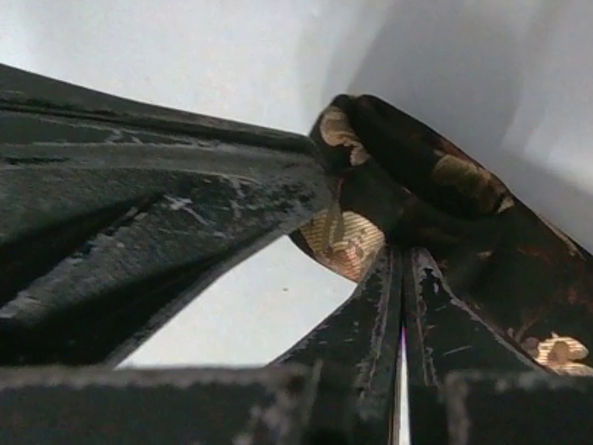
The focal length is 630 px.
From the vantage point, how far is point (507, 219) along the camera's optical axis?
5.52 inches

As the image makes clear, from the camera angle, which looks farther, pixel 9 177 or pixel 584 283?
pixel 584 283

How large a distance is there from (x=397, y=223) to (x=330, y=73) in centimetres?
5.6

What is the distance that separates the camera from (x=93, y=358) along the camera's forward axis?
132 mm

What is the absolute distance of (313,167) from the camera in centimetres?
13.2

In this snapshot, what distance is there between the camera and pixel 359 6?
161 mm

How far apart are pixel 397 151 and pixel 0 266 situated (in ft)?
0.27

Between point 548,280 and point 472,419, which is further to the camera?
point 548,280

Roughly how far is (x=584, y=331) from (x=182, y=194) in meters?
0.09

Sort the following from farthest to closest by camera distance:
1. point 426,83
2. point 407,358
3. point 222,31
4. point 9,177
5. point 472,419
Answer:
1. point 222,31
2. point 426,83
3. point 9,177
4. point 407,358
5. point 472,419

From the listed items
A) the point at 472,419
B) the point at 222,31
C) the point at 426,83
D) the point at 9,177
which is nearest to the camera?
the point at 472,419

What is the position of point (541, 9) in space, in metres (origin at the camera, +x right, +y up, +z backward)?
(0.055, 0.048, -0.133)

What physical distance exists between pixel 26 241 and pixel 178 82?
102 mm

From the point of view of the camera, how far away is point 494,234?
13.9cm

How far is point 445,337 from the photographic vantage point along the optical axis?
8.8 cm

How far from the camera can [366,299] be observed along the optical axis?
10.7 cm

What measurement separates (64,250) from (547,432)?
10.6 cm

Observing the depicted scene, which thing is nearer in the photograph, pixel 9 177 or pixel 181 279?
pixel 9 177

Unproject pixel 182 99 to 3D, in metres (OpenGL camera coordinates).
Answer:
(-0.036, 0.040, -0.212)

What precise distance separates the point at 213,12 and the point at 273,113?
0.116ft

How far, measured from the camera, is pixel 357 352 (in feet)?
0.28

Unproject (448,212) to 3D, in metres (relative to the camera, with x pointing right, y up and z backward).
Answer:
(0.035, 0.002, -0.141)

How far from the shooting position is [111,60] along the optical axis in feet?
0.74
